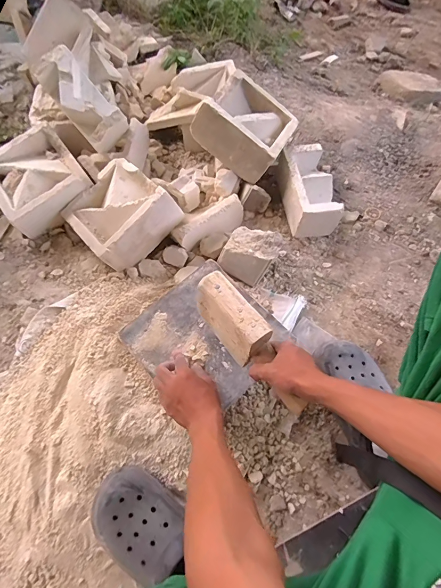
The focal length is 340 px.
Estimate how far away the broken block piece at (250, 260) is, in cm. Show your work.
Opposite edges: (275, 232), (244, 283)
Real size ≈ 13.3 cm
Size in the image = √((275 − 244)² + (283 − 232)²) = 60 px
Depth = focal length × real size / size in the image = 340 × 13.3 / 60 = 75.4 cm
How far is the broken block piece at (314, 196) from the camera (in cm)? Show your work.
Opposite edges: (297, 145), (321, 236)
Real size ≈ 22.9 cm
Size in the image = √((321 − 297)² + (236 − 145)²) = 94 px
Depth = focal length × real size / size in the image = 340 × 22.9 / 94 = 82.8 cm
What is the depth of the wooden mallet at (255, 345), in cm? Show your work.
Opposite edges: (199, 281), (306, 405)
Real size ≈ 27.0 cm
Size in the image = √((306 − 199)² + (405 − 281)²) = 164 px
Depth = focal length × real size / size in the image = 340 × 27.0 / 164 = 56.0 cm
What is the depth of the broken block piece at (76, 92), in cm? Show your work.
Opposite edges: (43, 55), (117, 142)
Real size ≈ 27.0 cm
Size in the image = √((117 − 43)² + (142 − 55)²) = 114 px
Depth = focal length × real size / size in the image = 340 × 27.0 / 114 = 80.5 cm
